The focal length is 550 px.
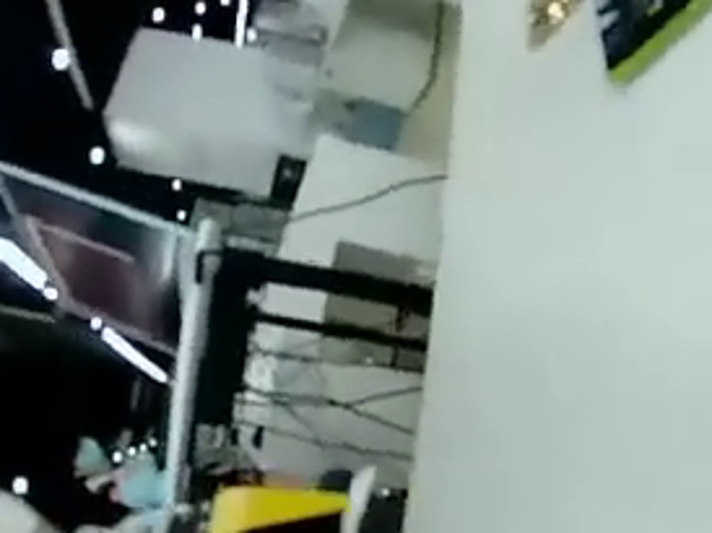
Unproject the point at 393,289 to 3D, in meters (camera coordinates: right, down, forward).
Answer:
(0.051, 0.031, 0.736)

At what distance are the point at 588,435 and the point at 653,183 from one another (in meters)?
0.10

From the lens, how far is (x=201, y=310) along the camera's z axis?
445 mm

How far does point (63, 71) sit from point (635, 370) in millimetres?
4558

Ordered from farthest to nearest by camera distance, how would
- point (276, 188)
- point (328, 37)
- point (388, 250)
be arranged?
1. point (276, 188)
2. point (328, 37)
3. point (388, 250)

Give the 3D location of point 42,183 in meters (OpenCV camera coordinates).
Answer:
(-0.302, -0.090, 0.465)

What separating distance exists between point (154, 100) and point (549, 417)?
15.416ft

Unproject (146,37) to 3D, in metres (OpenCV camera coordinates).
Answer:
(-1.884, -2.151, 4.436)

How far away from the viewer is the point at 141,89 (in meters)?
4.31

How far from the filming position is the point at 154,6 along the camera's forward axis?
190.16 inches

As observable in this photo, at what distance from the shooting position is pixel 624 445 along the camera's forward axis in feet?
0.55

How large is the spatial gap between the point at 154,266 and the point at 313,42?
146.52 inches

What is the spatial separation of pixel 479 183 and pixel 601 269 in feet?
0.56

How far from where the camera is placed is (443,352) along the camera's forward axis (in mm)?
365

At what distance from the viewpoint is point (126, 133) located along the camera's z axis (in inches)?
172.41

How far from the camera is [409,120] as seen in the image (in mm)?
3884

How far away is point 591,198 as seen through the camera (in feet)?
0.75

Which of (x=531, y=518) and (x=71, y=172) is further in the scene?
(x=71, y=172)

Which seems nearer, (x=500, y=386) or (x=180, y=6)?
(x=500, y=386)

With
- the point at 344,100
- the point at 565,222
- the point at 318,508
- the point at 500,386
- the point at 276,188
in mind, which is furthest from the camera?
the point at 276,188

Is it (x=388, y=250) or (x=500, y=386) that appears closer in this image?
(x=500, y=386)

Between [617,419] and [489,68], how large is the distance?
0.30m

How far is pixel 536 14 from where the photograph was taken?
32.4 centimetres
